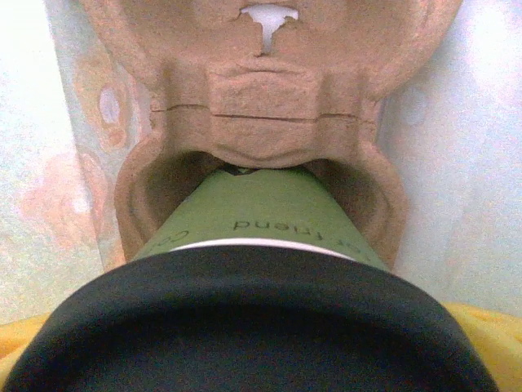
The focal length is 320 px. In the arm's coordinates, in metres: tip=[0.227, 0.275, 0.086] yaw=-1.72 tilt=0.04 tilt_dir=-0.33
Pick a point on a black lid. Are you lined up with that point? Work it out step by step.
Black lid: pixel (216, 318)
Spot straight below the gripper: (264, 204)
Offset right in the image: about -0.009 m
Offset up in the image: about 0.028 m (as if seen from straight overhead; perspective puts the point's pixel below the landing spot)
Image right, in the arm's axes = (cos(yaw), sin(yaw)) = (cos(-1.72), sin(-1.72)) = (-0.149, -0.989)
Image up, in the arm's axes = (-sin(yaw), cos(yaw)) = (0.989, -0.149)
Move = offset right * image right + offset up * image up = -0.009 * (-0.149, -0.989) + 0.028 * (0.989, -0.149) = (0.029, 0.005) m
Target = tip + move = (0.227, 0.275) + (0.029, 0.005) = (0.256, 0.280) m
Length of the move = sqrt(0.029^2 + 0.005^2) = 0.029 m
Lined up (within 0.02 m)? 0.029 >= 0.02, so no
